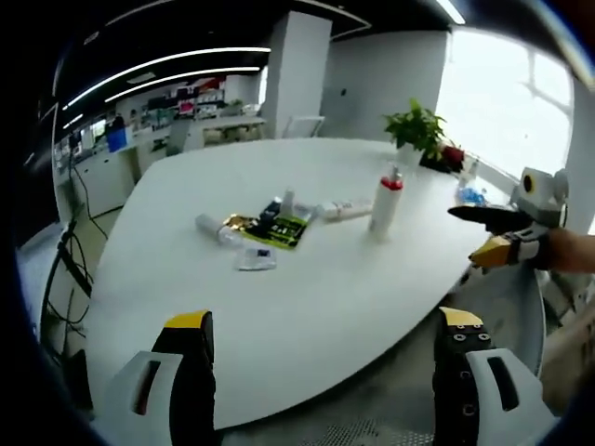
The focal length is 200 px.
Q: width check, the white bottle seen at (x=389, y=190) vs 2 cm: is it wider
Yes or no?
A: yes
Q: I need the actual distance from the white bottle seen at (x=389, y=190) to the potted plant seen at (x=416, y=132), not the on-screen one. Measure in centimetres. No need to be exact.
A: 76
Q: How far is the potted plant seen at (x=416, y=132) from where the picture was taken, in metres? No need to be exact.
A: 0.84
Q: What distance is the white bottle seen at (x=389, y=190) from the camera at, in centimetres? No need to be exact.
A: 34
